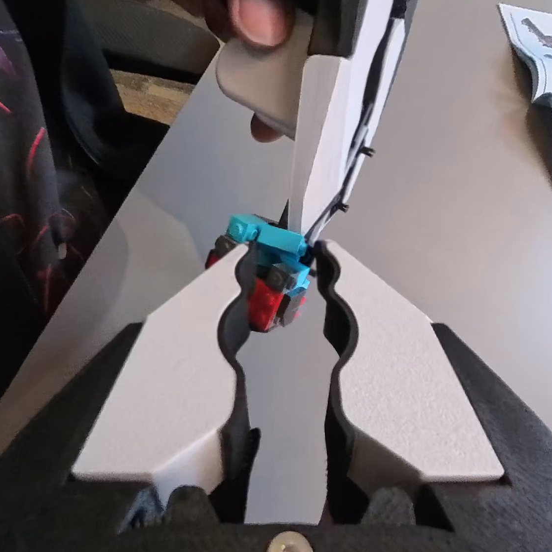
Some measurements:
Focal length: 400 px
**Question:** nearer the camera? the spot at (411, 112) or the spot at (72, 436)
**Answer:** The spot at (72, 436)

**Question:** Which object has the greater depth, the spot at (374, 257) or the spot at (300, 142)?
**Answer:** The spot at (374, 257)

**Question:** In this photo, does the spot at (320, 105) lie less than 22 centimeters from the point the shot was taken from?
**Answer:** Yes

**Question:** What distance separates the spot at (411, 112) from the spot at (300, 142)?
**Answer:** 23.2 centimeters

**Question:** Report the point-to-point distance between the spot at (374, 257) and the spot at (320, 105).
**Answer:** 12.7 centimeters

**Question:** depth of the spot at (369, 238)
**Answer:** 25.1 centimeters

